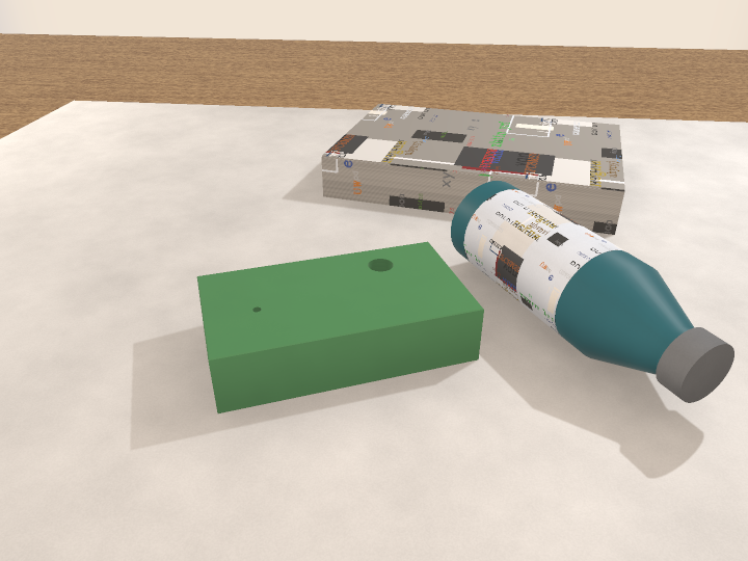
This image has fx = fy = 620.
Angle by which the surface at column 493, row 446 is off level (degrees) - 0°
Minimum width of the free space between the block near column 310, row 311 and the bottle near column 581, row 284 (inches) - 0.9 inches
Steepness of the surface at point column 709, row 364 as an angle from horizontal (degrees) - 90°
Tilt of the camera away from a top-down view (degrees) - 58°
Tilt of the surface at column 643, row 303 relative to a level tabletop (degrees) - 32°
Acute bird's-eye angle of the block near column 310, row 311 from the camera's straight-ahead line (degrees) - 73°
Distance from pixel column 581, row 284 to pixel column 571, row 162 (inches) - 7.5 inches
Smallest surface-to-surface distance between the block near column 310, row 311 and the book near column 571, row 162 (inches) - 4.1 inches
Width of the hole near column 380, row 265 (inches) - 0.5 inches
